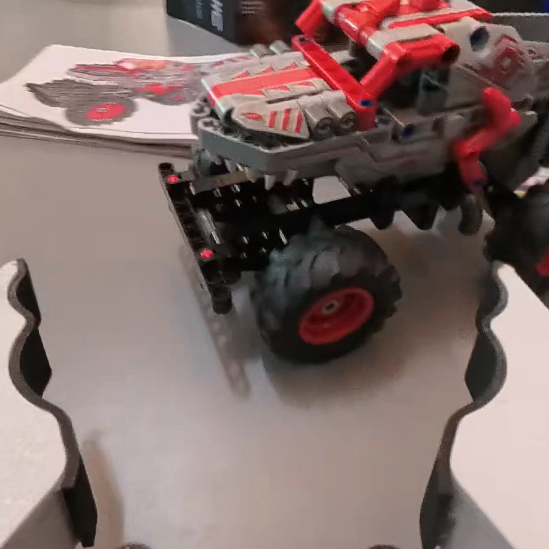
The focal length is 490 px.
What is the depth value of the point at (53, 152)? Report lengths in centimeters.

29.6

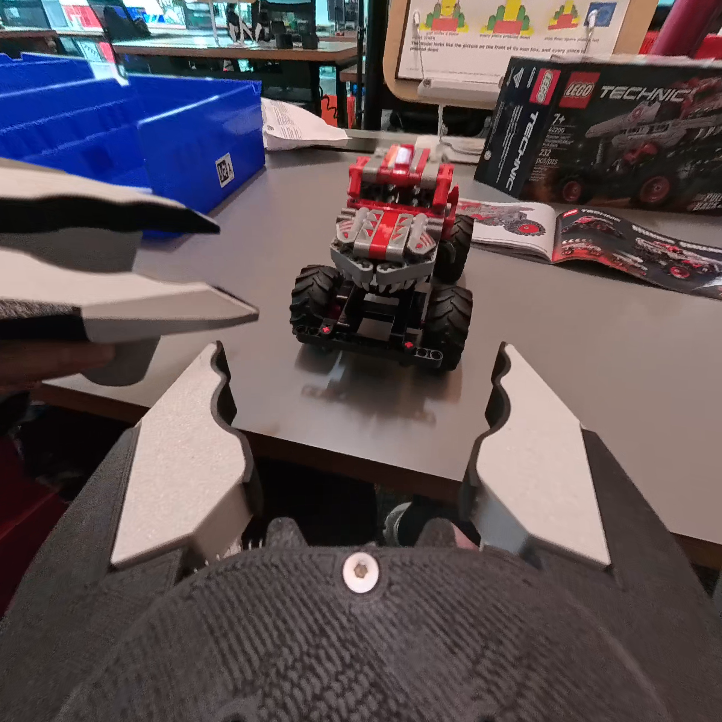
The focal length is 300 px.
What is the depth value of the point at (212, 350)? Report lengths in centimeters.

11.5

